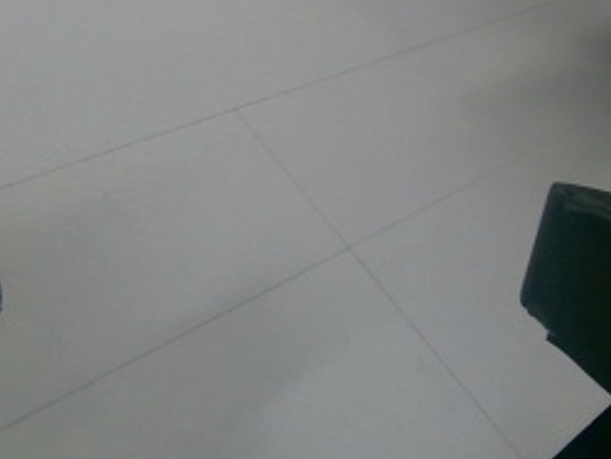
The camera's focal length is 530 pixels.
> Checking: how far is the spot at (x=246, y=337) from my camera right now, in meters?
0.200 meters, roughly.
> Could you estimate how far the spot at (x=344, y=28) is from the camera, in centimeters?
About 33.2 centimeters.
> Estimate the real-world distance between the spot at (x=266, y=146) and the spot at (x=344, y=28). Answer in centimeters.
My estimate is 11.6 centimeters.
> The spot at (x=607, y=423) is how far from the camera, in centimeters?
22.4 centimeters or so.
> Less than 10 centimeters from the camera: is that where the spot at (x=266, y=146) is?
no
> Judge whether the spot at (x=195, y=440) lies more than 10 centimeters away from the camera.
yes
